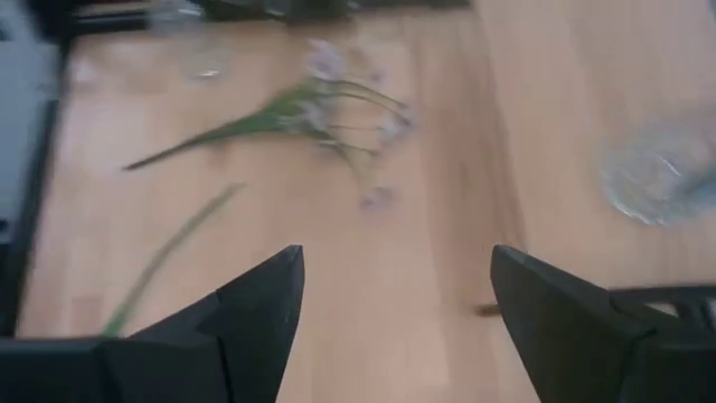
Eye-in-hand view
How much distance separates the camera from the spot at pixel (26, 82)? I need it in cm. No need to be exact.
I'd say 48 cm.

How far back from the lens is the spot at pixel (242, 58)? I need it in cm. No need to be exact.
Somewhere near 49 cm.

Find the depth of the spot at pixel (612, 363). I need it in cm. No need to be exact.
6 cm.

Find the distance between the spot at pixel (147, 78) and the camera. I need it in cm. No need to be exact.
I'd estimate 48 cm.

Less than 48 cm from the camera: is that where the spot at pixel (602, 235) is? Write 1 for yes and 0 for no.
1

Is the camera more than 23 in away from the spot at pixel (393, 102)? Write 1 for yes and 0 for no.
0

